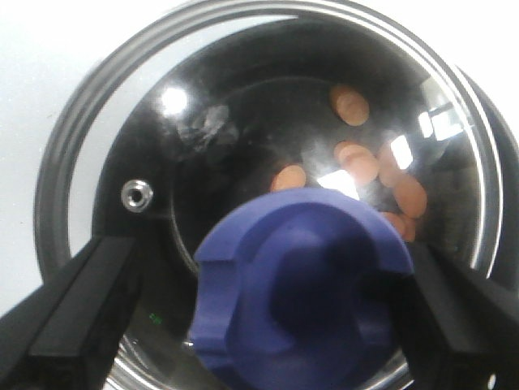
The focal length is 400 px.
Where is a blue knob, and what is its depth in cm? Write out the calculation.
Position in the image: (289, 317)
Edge pixels: (198, 289), (376, 289)
Span in pixels = 376 − 198 = 178 px
Physical span ≈ 4.2 cm
Distance = focal length × physical span ÷ span in pixels = 400 × 4.2 ÷ 178 = 9.4 cm
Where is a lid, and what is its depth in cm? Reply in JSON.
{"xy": [235, 101], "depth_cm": 21.9}
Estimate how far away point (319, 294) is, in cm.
9.8
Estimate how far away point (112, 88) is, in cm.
18.0
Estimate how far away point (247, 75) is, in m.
0.216
